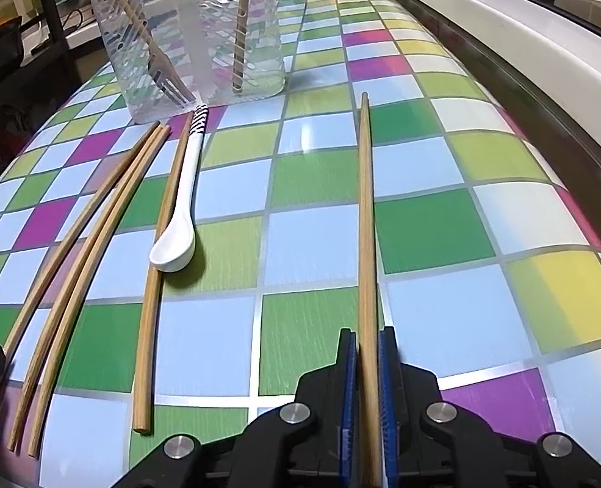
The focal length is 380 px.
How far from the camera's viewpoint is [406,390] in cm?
8.8

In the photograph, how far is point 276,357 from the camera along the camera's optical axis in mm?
134

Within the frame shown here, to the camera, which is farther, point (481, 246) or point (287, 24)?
point (287, 24)

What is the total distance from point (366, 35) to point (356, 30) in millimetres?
29

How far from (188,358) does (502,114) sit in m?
0.24

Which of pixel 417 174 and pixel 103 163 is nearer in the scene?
pixel 417 174

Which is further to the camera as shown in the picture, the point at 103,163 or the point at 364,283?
the point at 103,163

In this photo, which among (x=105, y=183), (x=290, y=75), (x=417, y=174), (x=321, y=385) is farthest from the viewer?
(x=290, y=75)

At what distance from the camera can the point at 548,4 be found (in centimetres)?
28.4

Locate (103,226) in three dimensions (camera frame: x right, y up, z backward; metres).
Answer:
(-0.121, 0.011, -0.207)

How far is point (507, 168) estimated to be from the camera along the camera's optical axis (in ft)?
0.58

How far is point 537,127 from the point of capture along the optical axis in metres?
0.22

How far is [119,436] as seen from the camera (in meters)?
0.12

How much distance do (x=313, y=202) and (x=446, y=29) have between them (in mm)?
358

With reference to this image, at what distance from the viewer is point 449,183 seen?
17.7cm

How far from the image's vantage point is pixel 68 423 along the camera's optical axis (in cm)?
12.5

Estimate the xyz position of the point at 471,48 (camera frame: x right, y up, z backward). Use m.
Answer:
(0.171, 0.209, -0.325)

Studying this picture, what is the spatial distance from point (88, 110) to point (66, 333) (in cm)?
31.1

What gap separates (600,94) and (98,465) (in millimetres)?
303

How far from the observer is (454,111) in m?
0.22

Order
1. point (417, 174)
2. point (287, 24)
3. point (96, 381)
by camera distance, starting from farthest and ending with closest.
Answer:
point (287, 24), point (417, 174), point (96, 381)

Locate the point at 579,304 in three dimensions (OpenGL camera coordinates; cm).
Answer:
(10.9, -2.4, -11.6)

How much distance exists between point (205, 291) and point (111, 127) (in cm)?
24.8
